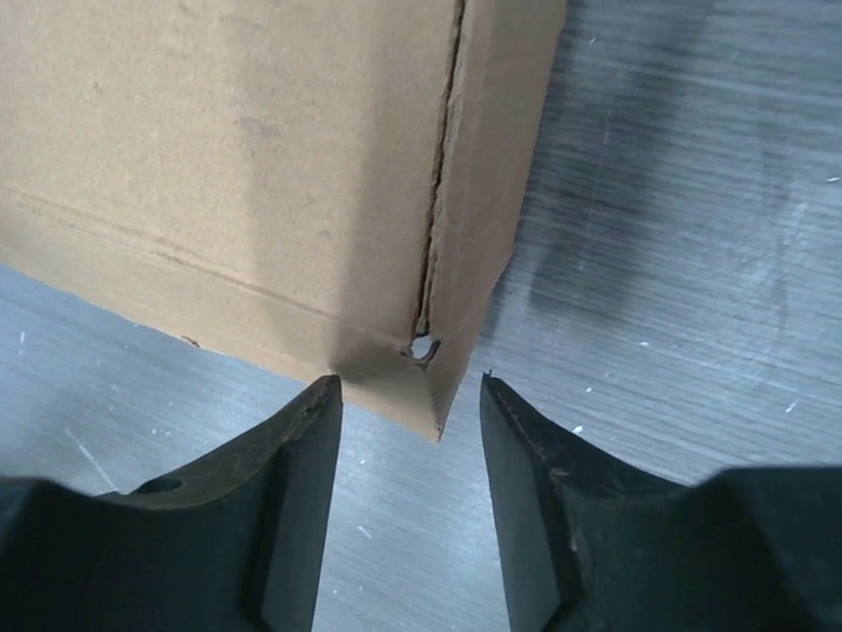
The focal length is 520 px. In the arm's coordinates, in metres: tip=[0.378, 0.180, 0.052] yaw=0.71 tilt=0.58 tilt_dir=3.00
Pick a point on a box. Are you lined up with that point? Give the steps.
Box: at (279, 183)
Spot straight below the gripper: (406, 383)
Offset right in the picture ~ -0.019 m
Offset up in the picture ~ 0.060 m
Picture right, in the arm's axes = (cos(yaw), sin(yaw)) = (cos(0.71), sin(0.71)) = (0.758, 0.652)
Picture up, in the arm's axes = (-sin(yaw), cos(yaw)) = (-0.652, 0.758)
Move = offset right * picture right + offset up * picture up = -0.019 * (0.758, 0.652) + 0.060 * (-0.652, 0.758) = (-0.054, 0.033) m
Target = tip + move = (0.378, 0.180) + (-0.054, 0.033) = (0.324, 0.213) m
Length of the move = sqrt((-0.054)**2 + 0.033**2) = 0.063 m
Lined up (within 0.02 m)? 0.063 >= 0.02, so no
